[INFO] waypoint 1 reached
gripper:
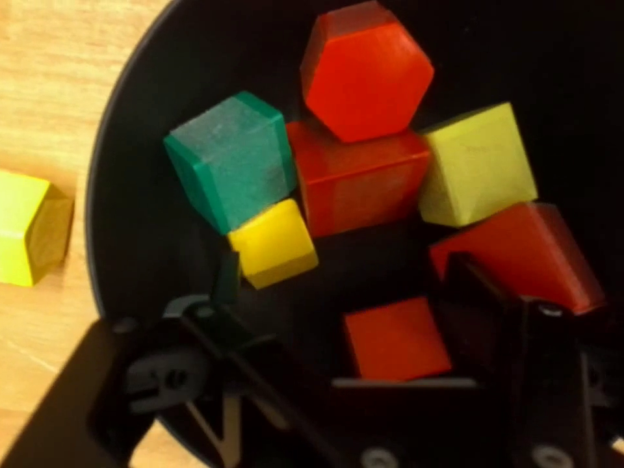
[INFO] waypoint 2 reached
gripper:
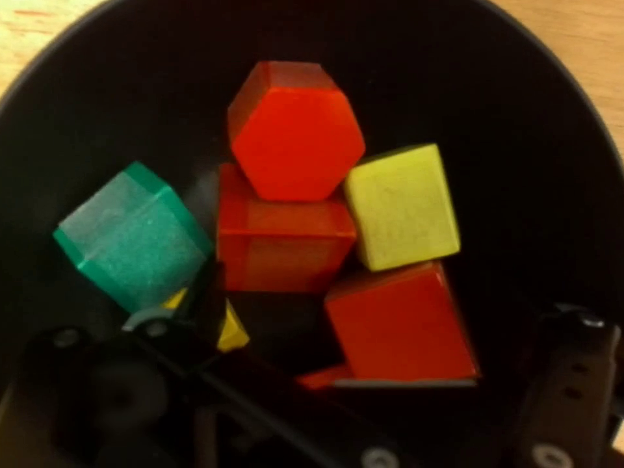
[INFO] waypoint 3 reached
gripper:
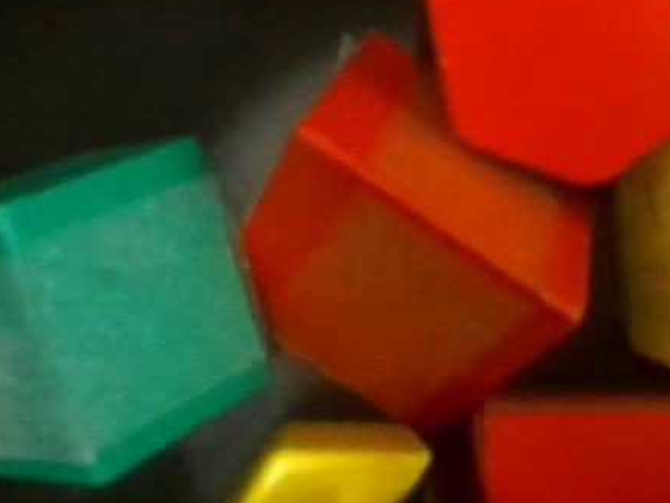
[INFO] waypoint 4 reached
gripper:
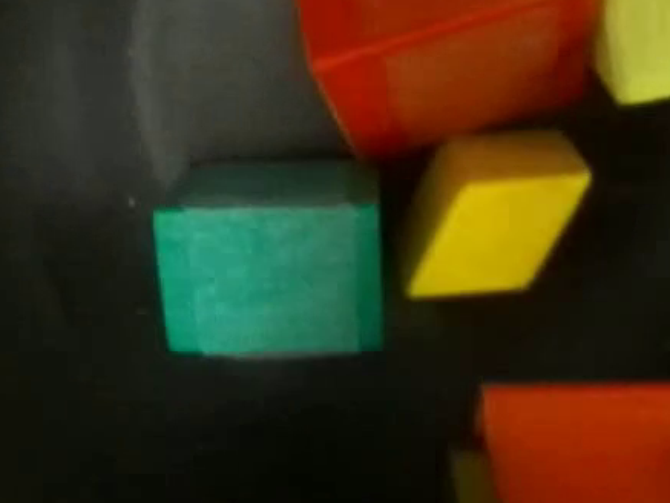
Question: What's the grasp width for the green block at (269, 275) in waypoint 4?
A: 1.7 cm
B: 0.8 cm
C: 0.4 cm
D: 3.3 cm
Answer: D

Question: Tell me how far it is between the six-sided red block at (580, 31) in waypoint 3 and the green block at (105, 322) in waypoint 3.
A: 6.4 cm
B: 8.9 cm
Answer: A

